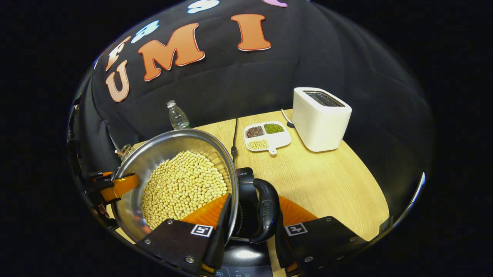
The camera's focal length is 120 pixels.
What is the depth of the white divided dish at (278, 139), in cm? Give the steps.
Physical size: about 15.6 cm
Edge pixels: (244, 143), (289, 134)
Apparent size = sqrt((289 - 244)^2 + (143 - 134)^2) = 46 px
Depth = focal length * physical size / apparent size = 120 * 15.6 / 46 = 40.7 cm
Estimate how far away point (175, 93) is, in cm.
46.7
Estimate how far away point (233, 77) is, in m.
0.459
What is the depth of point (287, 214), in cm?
8.1
